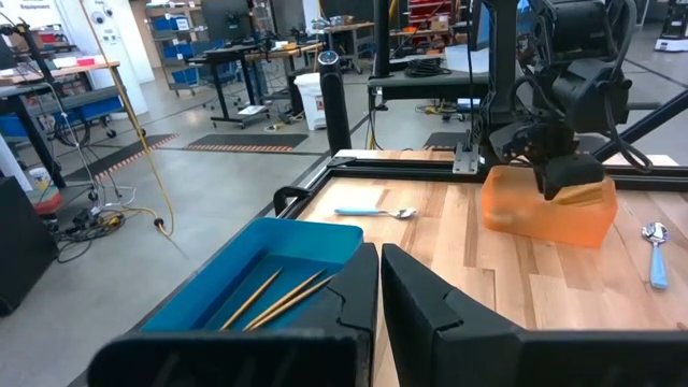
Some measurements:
Prompt: I want to know how far pixel x=430, y=243 is from the camera. Reply in plain English.
Response: 57 cm or so.

Prompt: How far is pixel x=476, y=75 from where the picture was taken? Reply in plain English.
Response: The camera is 98 cm from pixel x=476, y=75.

Prompt: Can you tell if pixel x=512, y=184 is more than 40 cm away from the camera? (Y/N)
Response: Y

Prompt: Guess how far pixel x=546, y=242 is from the lens. Reply in plain English.
Response: It's roughly 54 cm from the lens.

